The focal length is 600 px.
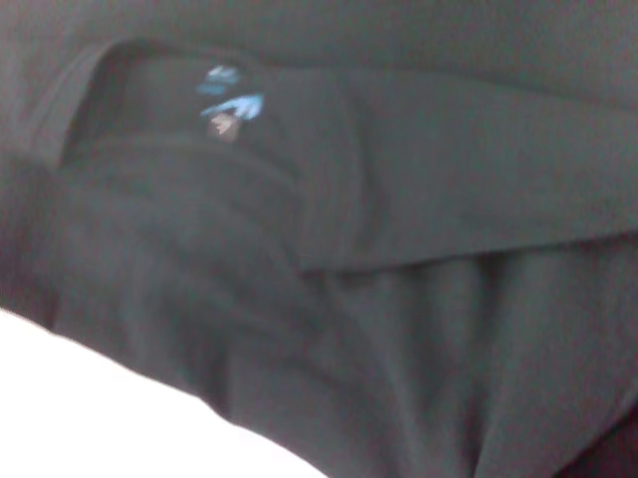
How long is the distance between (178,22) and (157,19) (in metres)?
0.017

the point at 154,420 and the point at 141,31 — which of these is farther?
the point at 141,31

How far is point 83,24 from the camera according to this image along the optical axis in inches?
15.16

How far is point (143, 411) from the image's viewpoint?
29.7 centimetres

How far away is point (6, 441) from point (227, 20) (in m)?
0.261

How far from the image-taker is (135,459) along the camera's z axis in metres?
0.292

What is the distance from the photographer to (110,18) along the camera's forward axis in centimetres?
37.7

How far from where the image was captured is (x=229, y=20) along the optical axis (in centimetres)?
33.9

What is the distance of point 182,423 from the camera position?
0.286m

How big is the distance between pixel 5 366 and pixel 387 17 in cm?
28.1

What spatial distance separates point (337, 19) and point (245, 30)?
0.180 feet

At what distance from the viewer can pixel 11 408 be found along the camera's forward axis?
1.096ft

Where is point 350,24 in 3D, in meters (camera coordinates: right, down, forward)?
(0.013, -0.109, 0.306)

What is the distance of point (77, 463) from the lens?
0.307 meters

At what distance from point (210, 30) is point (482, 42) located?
0.154 meters

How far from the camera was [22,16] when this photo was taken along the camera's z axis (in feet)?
1.354

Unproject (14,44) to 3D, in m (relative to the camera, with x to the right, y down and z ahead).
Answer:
(-0.207, -0.131, 0.405)

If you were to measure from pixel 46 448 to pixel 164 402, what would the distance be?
7.9 cm

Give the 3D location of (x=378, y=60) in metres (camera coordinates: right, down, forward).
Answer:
(0.026, -0.088, 0.297)
